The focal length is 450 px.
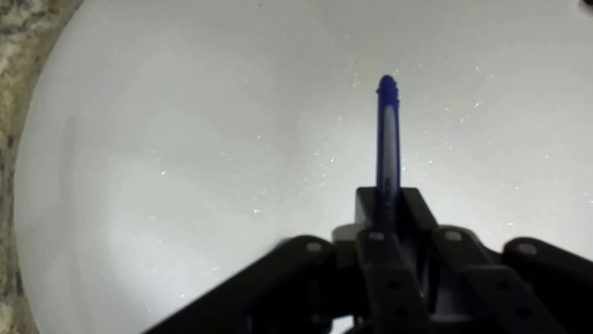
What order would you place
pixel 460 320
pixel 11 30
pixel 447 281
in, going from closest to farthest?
pixel 460 320, pixel 447 281, pixel 11 30

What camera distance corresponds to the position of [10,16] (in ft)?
0.50

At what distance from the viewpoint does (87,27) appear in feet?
0.54

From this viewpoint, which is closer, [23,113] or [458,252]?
[458,252]

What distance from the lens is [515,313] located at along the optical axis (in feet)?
0.29

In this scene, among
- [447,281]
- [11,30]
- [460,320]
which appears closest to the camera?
[460,320]

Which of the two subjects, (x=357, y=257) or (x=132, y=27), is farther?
(x=132, y=27)

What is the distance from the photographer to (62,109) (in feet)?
0.55

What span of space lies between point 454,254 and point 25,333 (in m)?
0.16

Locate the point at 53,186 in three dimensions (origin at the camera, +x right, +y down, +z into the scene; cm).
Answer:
(-9.2, 0.7, 17.2)

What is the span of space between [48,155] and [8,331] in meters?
0.07

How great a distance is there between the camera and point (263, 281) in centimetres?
10.5

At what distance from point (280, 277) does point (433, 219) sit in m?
0.06

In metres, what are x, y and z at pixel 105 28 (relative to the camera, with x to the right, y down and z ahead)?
(-0.071, -0.051, 0.168)

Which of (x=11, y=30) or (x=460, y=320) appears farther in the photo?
(x=11, y=30)

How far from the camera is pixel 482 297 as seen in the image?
0.09m

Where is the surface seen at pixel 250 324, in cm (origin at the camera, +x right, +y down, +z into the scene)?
(-1.0, 3.3, 9.4)

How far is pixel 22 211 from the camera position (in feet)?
0.56

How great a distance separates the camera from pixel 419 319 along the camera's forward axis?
0.09 metres

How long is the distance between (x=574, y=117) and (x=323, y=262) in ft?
0.67

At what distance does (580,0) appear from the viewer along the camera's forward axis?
0.22m

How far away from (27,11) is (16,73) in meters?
0.02
